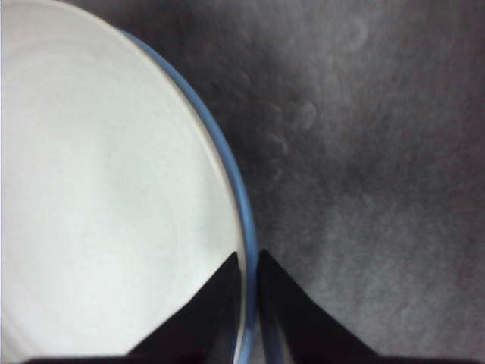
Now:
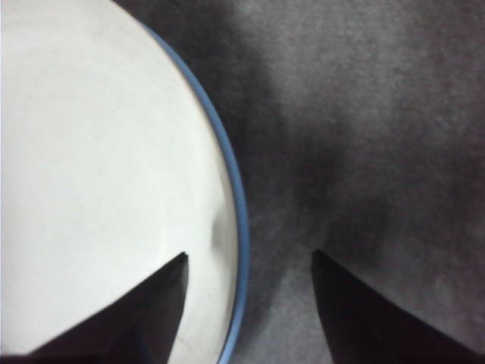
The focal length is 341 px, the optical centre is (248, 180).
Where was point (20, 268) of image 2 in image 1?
out of view
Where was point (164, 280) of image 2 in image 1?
on the gripper
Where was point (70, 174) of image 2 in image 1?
out of view
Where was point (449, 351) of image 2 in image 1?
on the gripper
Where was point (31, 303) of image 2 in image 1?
out of view
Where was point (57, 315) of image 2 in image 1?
out of view
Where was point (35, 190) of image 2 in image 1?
out of view
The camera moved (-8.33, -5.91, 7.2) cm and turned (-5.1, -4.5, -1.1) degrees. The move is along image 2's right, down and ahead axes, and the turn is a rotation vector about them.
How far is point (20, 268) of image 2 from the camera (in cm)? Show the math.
Same point in image 1: out of view, so can't triangulate
Depth ≈ 17.2 cm
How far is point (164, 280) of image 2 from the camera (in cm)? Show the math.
Same point in image 1: it moves with the camera, so can't triangulate
Depth ≈ 9.9 cm
